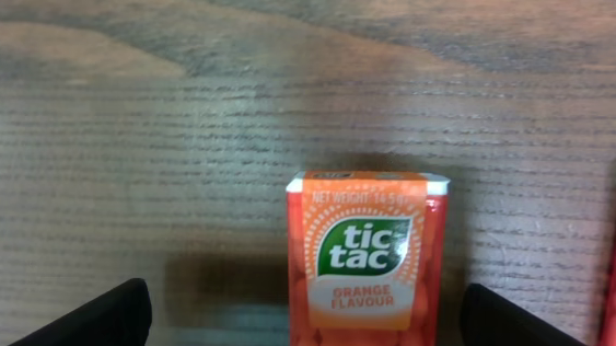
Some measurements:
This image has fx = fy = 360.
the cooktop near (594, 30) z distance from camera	not in view
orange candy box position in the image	(365, 265)
